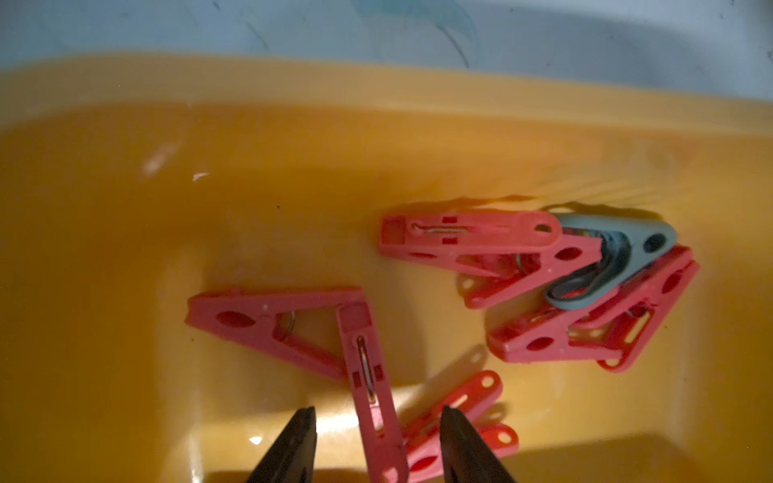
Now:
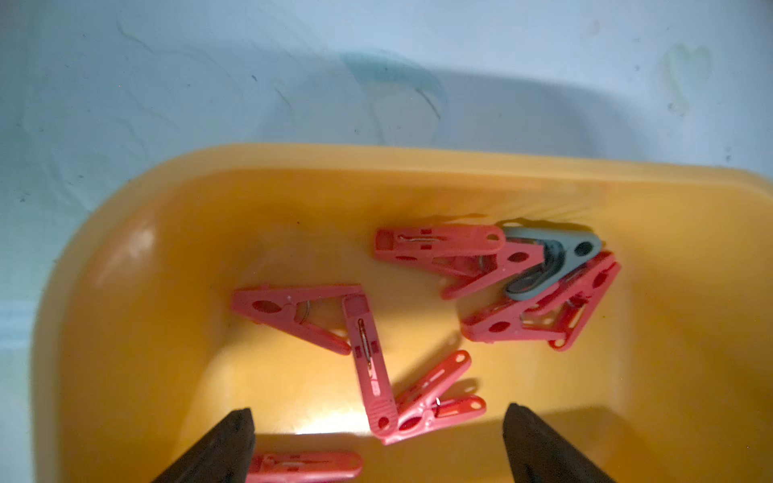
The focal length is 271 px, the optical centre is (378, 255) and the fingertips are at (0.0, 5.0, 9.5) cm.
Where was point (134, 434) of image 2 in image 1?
out of view
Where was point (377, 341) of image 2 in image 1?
[381, 364]
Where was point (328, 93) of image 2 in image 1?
[318, 28]
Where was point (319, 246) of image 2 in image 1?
[306, 240]
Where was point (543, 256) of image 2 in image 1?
[600, 253]
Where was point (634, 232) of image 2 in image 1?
[719, 220]
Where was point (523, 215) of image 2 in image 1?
[577, 197]
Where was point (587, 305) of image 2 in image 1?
[652, 315]
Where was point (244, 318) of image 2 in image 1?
[207, 336]
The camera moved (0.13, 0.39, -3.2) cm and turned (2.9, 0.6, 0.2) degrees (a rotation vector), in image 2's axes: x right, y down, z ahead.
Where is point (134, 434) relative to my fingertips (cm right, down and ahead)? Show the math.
Match in image 1: out of view, so can't triangulate
Depth ~ 8.0 cm
Right of the camera ~ -7.2 cm
Down from the camera ~ 4.9 cm
Offset = (right, down, depth) - fingertips = (-7.2, 4.9, 8.0) - (0.0, 5.0, 9.5) = (-7.2, -0.1, -1.5) cm
Between the fingers? no
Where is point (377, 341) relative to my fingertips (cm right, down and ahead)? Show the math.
Match in image 1: (381, 364)
Lens distortion: small
With the camera's turn undone = (381, 364) rotated by (-2.9, -0.6, -0.2) degrees = (379, 380)
Shift in y = 380 - 341 = 39 px
Pixels from centre = 380 - 255 = 125 px
Depth = (focal length * move down - pixels from centre * move ahead) / shift = (271 * 0.39 - 125 * (-3.2)) / 39 = (105.69 - (-400)) / 39 = 505.69 / 39 = 13.0 cm
Right of the camera ~ 0.0 cm
Down from the camera ~ 3.8 cm
Offset = (right, down, depth) - fingertips = (0.0, 3.8, 13.0) - (0.0, 5.0, 9.5) = (0.0, -1.2, 3.5) cm
Between the fingers? no
